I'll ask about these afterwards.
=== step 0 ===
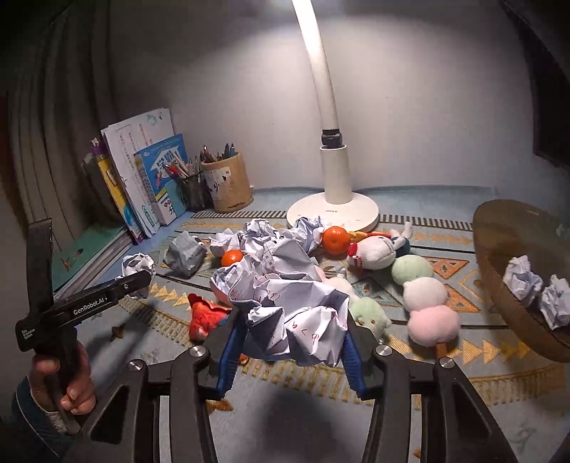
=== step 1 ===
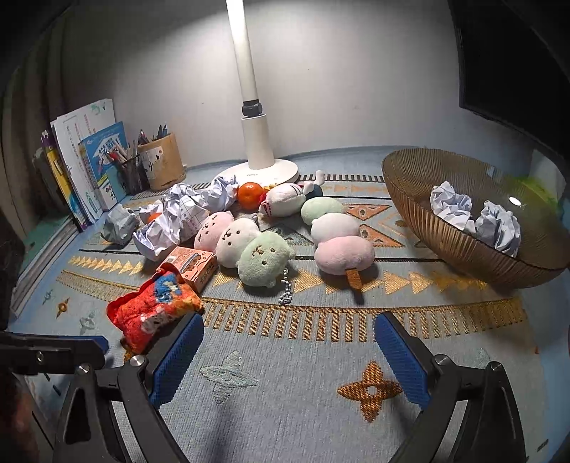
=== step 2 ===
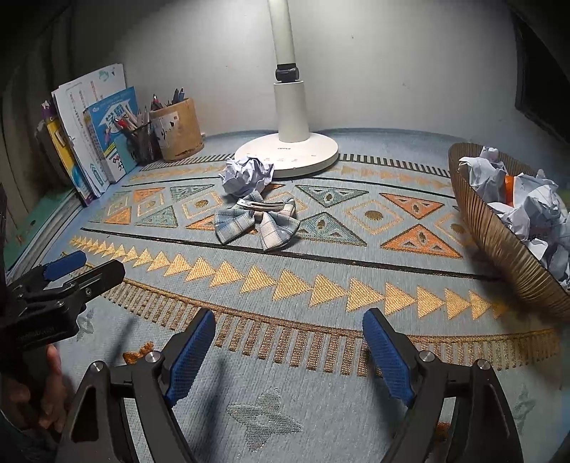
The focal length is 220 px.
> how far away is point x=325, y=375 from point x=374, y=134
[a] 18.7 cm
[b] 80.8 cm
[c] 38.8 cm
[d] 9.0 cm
[c]
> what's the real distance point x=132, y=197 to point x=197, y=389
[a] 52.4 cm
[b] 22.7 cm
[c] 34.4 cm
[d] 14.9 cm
[c]
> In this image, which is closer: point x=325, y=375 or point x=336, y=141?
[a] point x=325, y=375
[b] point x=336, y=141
[a]
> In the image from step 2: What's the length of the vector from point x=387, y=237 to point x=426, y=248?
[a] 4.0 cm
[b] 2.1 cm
[a]
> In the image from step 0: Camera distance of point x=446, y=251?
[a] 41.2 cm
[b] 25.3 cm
[b]
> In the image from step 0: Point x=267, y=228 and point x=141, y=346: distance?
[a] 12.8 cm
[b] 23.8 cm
[b]
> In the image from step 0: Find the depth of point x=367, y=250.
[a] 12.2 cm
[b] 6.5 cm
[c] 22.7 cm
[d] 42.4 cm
[c]
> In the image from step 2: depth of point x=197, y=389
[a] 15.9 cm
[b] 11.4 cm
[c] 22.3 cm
[b]
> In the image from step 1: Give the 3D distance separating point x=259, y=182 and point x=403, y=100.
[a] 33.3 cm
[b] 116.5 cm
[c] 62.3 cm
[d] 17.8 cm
[a]
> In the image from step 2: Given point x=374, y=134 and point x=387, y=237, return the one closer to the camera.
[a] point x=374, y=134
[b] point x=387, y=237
[b]
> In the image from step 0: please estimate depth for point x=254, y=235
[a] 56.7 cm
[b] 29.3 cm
[b]
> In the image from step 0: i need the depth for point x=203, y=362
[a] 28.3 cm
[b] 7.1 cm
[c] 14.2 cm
[b]
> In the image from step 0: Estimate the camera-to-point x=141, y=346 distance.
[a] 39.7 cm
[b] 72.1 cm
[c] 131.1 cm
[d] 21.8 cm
[d]
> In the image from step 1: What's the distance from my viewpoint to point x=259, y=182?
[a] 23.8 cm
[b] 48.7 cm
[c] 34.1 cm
[c]
